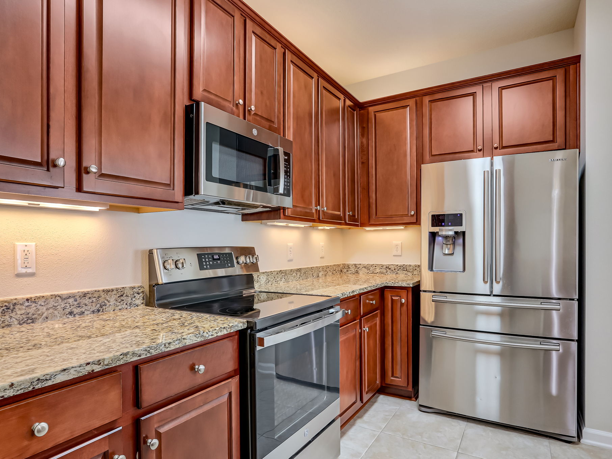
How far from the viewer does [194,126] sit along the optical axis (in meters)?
1.56

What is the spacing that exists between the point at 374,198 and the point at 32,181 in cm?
247

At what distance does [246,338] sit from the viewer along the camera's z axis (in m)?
1.41

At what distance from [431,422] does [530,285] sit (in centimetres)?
107

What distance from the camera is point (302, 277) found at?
2892mm

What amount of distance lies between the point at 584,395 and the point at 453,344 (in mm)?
735

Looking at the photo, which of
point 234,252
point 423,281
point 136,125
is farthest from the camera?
point 423,281

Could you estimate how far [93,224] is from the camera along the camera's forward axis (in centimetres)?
154

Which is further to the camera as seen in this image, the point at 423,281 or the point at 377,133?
the point at 377,133

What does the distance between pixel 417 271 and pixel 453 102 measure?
1.37m

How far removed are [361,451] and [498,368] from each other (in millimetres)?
1003

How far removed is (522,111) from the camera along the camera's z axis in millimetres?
2656

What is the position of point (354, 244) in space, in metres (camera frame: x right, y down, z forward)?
(0.46, 0.14, 3.55)

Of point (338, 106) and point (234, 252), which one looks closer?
point (234, 252)

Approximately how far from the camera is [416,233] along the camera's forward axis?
326 cm

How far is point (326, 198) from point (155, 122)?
1.43 m

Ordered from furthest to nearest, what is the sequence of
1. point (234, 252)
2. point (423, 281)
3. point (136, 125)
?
point (423, 281) → point (234, 252) → point (136, 125)

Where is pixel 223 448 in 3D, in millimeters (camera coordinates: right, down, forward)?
(-291, 768, 1306)

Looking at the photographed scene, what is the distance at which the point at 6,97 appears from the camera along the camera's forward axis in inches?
39.4

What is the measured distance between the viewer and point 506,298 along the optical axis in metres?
2.38

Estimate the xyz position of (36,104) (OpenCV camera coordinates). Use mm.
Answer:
(-786, -363, 1065)

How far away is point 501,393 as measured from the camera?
2.38m

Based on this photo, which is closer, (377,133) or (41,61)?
(41,61)
